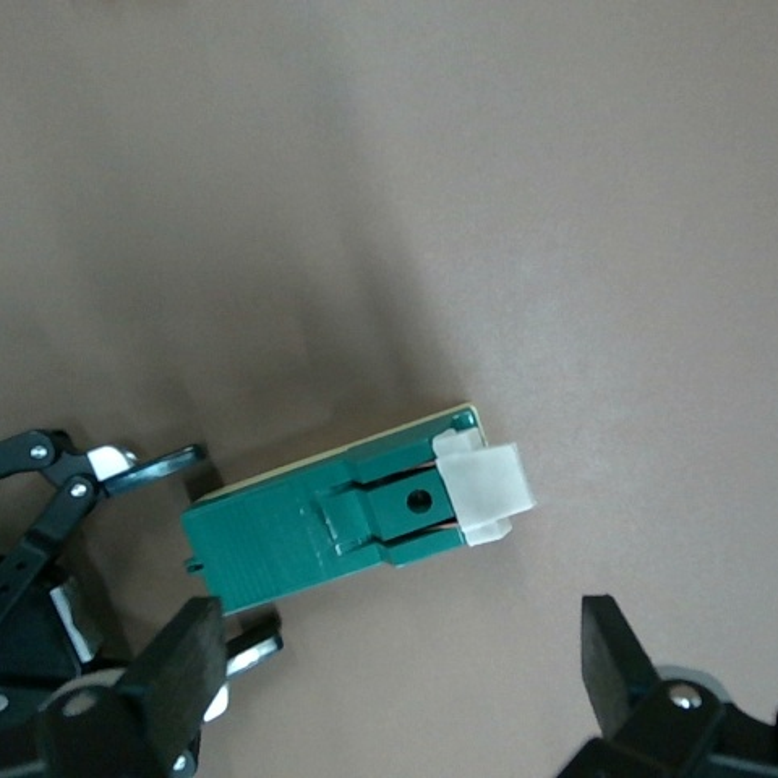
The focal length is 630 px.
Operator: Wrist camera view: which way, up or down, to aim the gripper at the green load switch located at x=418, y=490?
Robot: Move up in the image.
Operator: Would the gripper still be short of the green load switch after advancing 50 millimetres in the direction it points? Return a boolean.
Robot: true
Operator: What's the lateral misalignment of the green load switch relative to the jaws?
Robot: Estimate: 3 millimetres to the right.
